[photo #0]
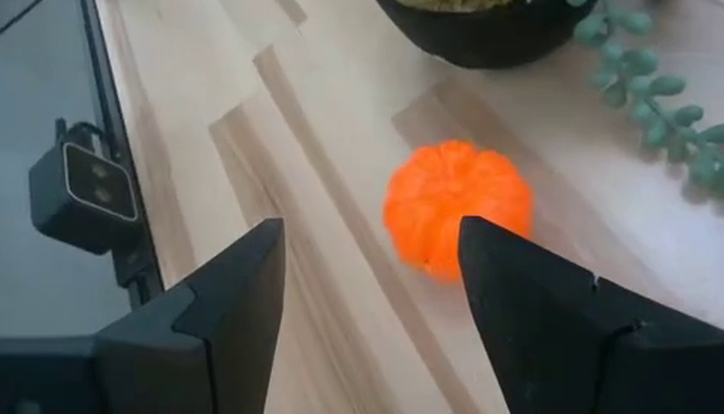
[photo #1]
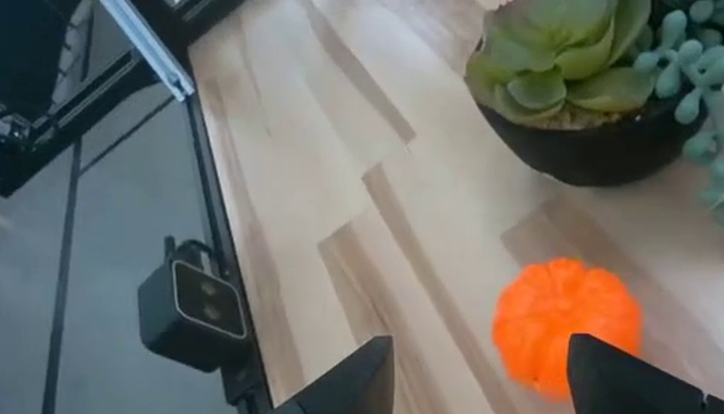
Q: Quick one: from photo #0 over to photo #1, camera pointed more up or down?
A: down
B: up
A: B: up
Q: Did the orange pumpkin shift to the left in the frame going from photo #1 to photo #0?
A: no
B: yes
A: B: yes
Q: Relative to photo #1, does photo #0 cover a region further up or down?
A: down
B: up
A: A: down
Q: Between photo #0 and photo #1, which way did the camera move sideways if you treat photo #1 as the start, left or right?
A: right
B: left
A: A: right
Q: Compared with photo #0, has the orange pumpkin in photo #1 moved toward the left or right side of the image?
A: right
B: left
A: A: right
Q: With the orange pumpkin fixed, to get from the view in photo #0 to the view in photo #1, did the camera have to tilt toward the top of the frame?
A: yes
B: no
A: A: yes
